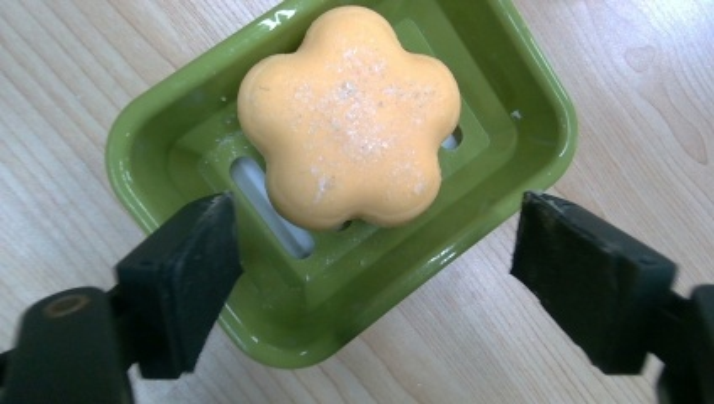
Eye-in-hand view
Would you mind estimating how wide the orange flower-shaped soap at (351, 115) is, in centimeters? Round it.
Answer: It measures about 5 centimeters.
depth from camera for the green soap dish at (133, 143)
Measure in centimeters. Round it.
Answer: The green soap dish at (133, 143) sits about 10 centimeters away.
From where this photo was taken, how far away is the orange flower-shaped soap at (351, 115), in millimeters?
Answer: About 79 millimeters from the camera.
